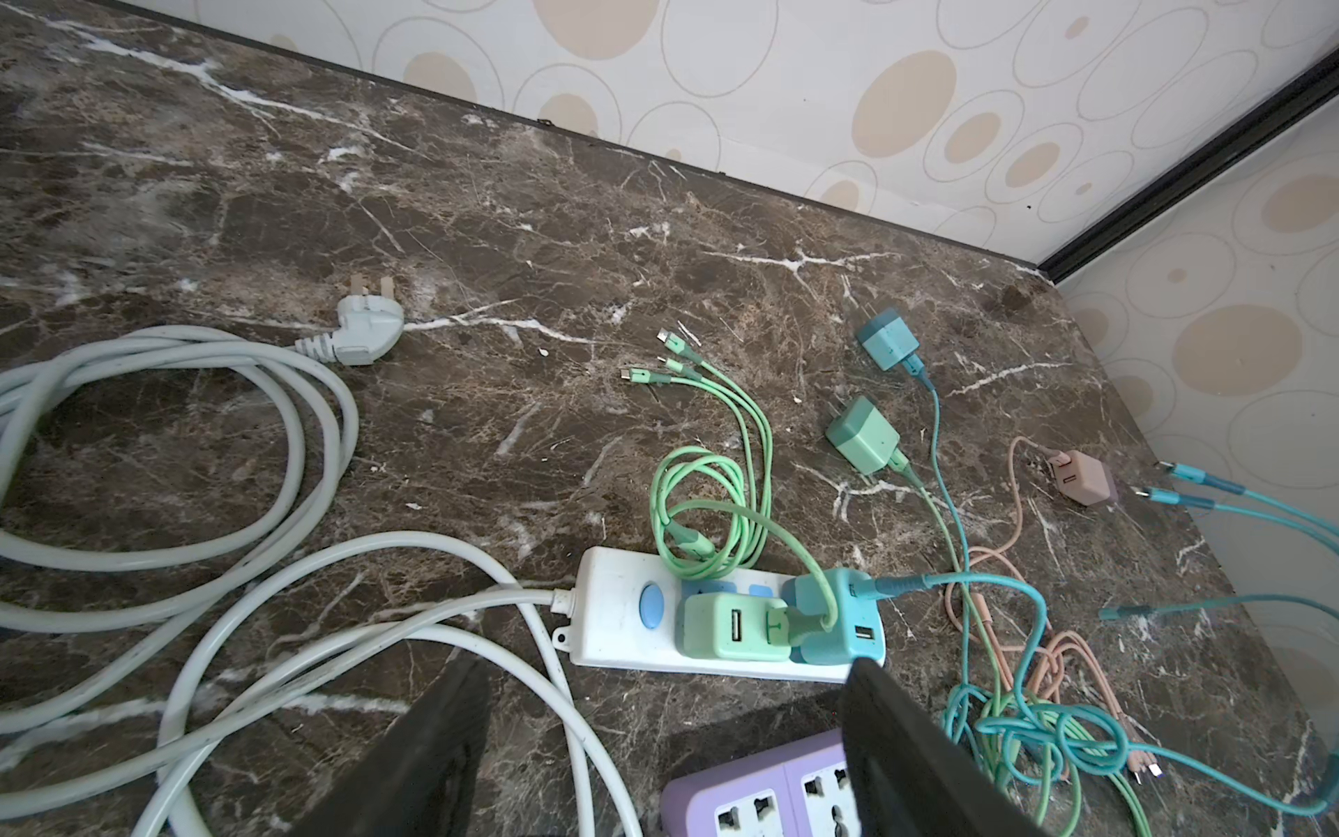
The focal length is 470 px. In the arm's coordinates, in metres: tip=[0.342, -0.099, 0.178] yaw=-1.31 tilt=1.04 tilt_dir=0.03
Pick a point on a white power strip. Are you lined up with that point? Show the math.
White power strip: at (607, 637)
Spot straight below the gripper: (538, 703)
Error right in the image ≈ 0.027 m
Error up in the image ≈ 0.026 m
Image right, in the arm's axes = (cos(yaw), sin(yaw)) = (cos(-1.31), sin(-1.31)) = (0.258, -0.966)
Image up, in the arm's axes = (-sin(yaw), cos(yaw)) = (0.966, 0.258)
Move = error right × image right + error up × image up = 0.027 × (0.258, -0.966) + 0.026 × (0.966, 0.258) = (0.032, -0.019) m
New position = tip + move = (0.342, -0.099) + (0.032, -0.019) = (0.374, -0.118) m
Length of the move = √(0.032² + (-0.019)²) = 0.037 m
Lined up (within 0.02 m)? 0.037 ≥ 0.02, so no
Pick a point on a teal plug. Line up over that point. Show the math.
Teal plug: at (862, 434)
Spot straight below the gripper: (538, 703)
Error right in the image ≈ 0.222 m
Error up in the image ≈ 0.168 m
Image right, in the arm's axes = (cos(yaw), sin(yaw)) = (cos(-1.31), sin(-1.31)) = (0.258, -0.966)
Image up, in the arm's axes = (-sin(yaw), cos(yaw)) = (0.966, 0.258)
Move = error right × image right + error up × image up = 0.222 × (0.258, -0.966) + 0.168 × (0.966, 0.258) = (0.220, -0.171) m
New position = tip + move = (0.342, -0.099) + (0.220, -0.171) = (0.562, -0.270) m
Length of the move = √(0.220² + (-0.171)²) = 0.279 m
Lined up to begin with (within 0.02 m)? 0.279 ≥ 0.02, so no
